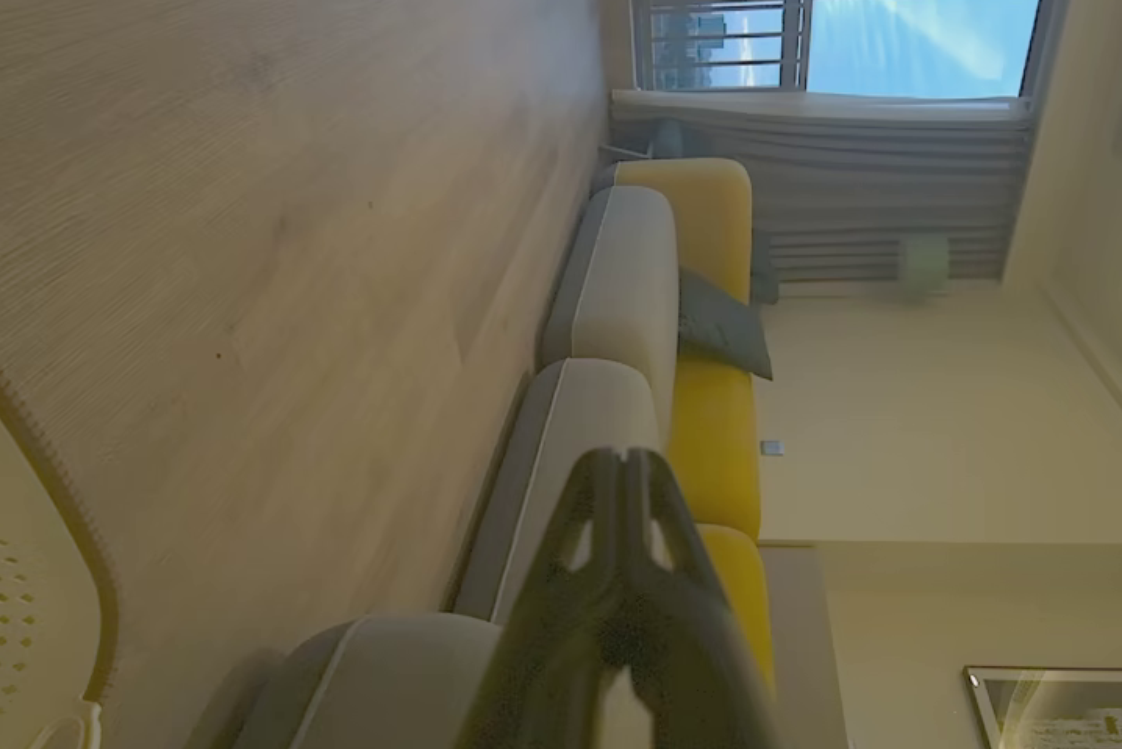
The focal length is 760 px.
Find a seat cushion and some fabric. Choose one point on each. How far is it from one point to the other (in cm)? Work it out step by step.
Seat cushion: pixel (713, 438), depth ~ 262.1 cm
Fabric: pixel (872, 169), depth ~ 379.5 cm
Difference across the image ~ 154.7 cm
Depth difference = 379.5 - 262.1 = 117.4 cm
Total distance = sqrt(difference across the image**2 + depth difference**2) = sqrt(154.7**2 + 117.4**2) = 194.2 cm
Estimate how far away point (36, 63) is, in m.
0.557
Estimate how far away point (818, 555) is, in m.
2.720
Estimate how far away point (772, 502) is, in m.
2.858
